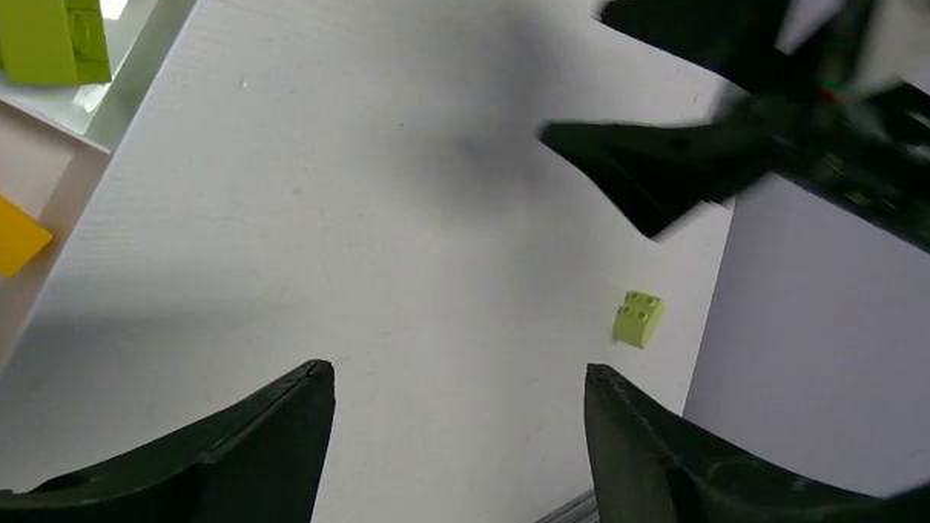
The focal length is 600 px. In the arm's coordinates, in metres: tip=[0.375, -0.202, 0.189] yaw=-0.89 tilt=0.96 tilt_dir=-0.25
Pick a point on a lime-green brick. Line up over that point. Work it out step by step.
Lime-green brick: pixel (51, 25)
Spot straight below the gripper: (165, 252)
Offset right in the picture ≈ -0.033 m
Offset up in the picture ≈ 0.085 m
Picture right, in the arm's axes = (cos(yaw), sin(yaw)) = (cos(-0.89), sin(-0.89)) = (0.629, -0.777)
Picture up, in the arm's axes = (-sin(yaw), cos(yaw)) = (0.777, 0.629)
Move = offset right · picture right + offset up · picture up = -0.033 · (0.629, -0.777) + 0.085 · (0.777, 0.629) = (0.045, 0.079) m
Goal = tip + move = (0.375, -0.202) + (0.045, 0.079) = (0.420, -0.123) m
Length of the move = √(0.045² + 0.079²) = 0.091 m
Lined up already (within 0.02 m)? 0.091 ≥ 0.02, so no
